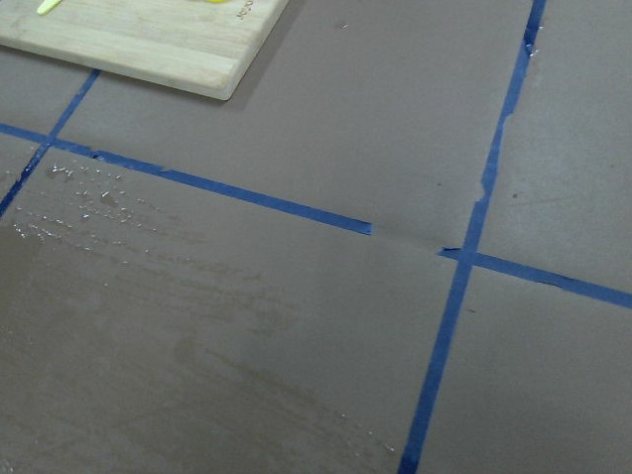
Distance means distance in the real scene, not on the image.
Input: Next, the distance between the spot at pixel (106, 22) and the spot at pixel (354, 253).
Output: 0.365 m
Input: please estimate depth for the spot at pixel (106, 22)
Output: 0.474 m
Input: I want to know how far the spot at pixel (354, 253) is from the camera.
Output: 0.341 m
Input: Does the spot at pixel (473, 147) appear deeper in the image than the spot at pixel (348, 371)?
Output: Yes
